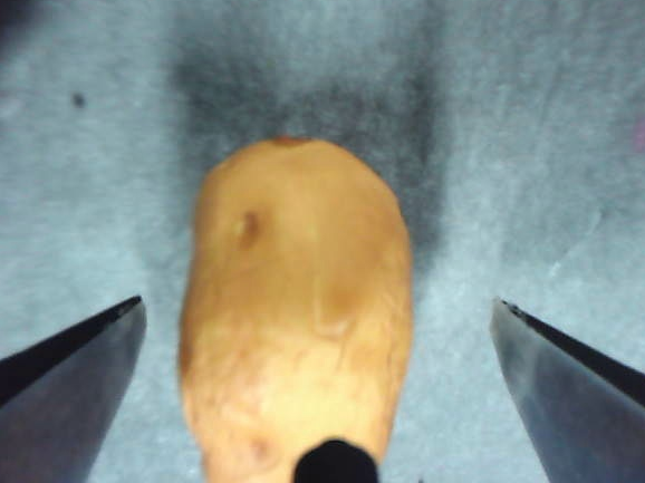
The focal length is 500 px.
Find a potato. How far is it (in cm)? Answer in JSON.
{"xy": [295, 305], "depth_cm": 10.0}
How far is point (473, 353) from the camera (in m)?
0.163
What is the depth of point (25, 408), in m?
0.082
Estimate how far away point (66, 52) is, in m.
0.145
